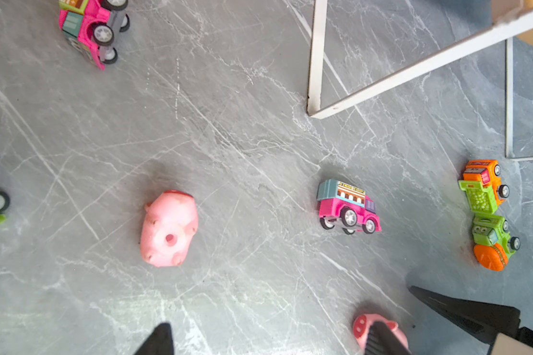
> Teleop here, how wide is the pink pig at (170, 223) so I can set the jaws?
approximately 0.030 m
> Quick question, how long is the pink pig at (170, 223)?
approximately 0.043 m
> Could you estimate how far the pink car at (346, 205) is from the camera?
approximately 0.249 m
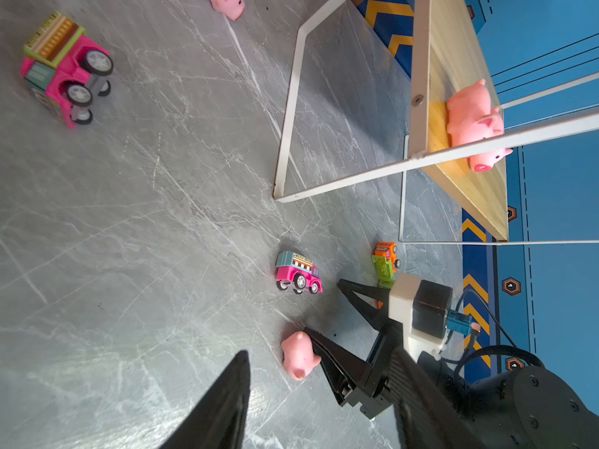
> Could you estimate how far the pink pig at (300, 359) is from the camera?
approximately 0.252 m
